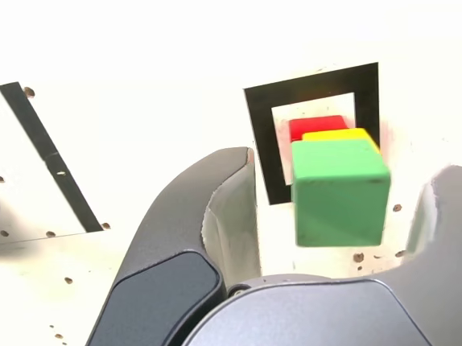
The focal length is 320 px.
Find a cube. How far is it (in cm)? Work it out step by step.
Position in the image: (300, 126)
Edges: (290, 131), (343, 119)
Span in the image = sqrt((343 - 290)^2 + (131 - 119)^2) = 54 px
True span ≈ 4.1 cm
Depth = focal length * true span / span in the image = 320 * 4.1 / 54 = 24.3 cm
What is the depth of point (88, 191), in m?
0.291
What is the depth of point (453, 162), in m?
0.254
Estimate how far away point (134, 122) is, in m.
0.254
